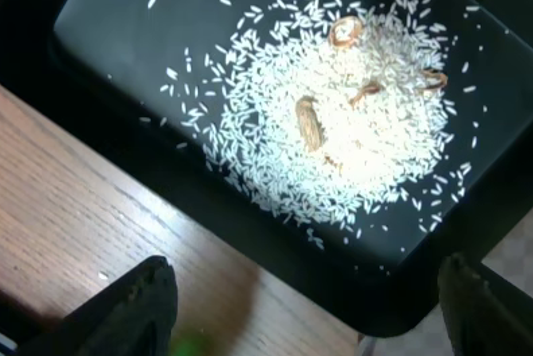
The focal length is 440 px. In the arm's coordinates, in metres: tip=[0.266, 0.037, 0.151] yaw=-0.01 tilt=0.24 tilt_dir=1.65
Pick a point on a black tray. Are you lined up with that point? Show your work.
Black tray: at (80, 49)
Where the gripper would land: (308, 125)
Gap right in the image ≈ -0.130 m
Gap up in the image ≈ 0.041 m
Image right, in the arm's axes = (cos(yaw), sin(yaw)) = (cos(-0.01), sin(-0.01)) = (1.000, -0.010)
Image up, in the arm's axes = (-sin(yaw), cos(yaw)) = (0.010, 1.000)
Move = gap right · image right + gap up · image up = -0.130 · (1.000, -0.010) + 0.041 · (0.010, 1.000) = (-0.130, 0.042) m
Target = tip + move = (0.266, 0.037) + (-0.130, 0.042) = (0.136, 0.079) m
Length of the move = √((-0.130)² + 0.042²) = 0.137 m
Lined up (within 0.02 m)? 0.137 ≥ 0.02, so no
